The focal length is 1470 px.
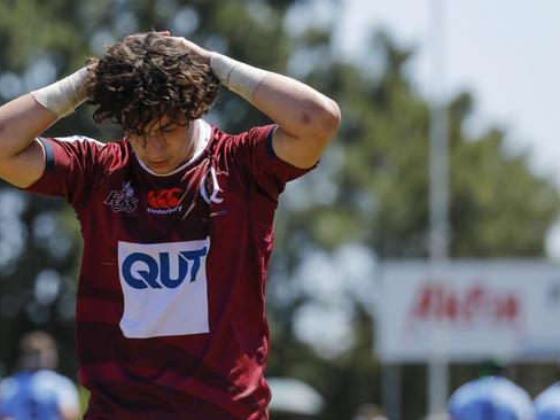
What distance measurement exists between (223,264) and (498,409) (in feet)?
32.0

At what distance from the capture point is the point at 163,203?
4.31 m

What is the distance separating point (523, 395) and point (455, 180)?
38329mm

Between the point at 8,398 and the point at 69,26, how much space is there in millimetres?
24755

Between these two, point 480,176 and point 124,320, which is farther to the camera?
point 480,176

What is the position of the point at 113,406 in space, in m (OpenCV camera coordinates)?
(-0.48, 0.57, 4.23)

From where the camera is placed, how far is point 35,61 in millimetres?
36623

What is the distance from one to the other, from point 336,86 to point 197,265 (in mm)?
38198

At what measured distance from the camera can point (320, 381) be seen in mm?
50612

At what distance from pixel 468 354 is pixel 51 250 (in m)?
11.4

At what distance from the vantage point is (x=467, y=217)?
53.9m

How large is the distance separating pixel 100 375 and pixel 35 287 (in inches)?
1385

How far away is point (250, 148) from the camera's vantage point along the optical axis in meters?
4.36

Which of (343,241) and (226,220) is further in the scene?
(343,241)

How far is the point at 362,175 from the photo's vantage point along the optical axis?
152 feet

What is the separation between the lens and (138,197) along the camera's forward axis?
4.34 metres

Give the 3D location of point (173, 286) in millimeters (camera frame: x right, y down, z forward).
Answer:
(-307, 221, 4259)

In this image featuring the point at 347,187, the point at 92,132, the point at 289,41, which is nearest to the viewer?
the point at 92,132

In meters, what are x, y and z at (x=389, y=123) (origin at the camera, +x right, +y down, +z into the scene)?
(3.61, -2.85, 48.48)

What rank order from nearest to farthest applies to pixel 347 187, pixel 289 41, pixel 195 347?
pixel 195 347
pixel 289 41
pixel 347 187

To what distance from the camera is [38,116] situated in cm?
437

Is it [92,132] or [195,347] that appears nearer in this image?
[195,347]

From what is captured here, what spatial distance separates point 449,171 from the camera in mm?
52413
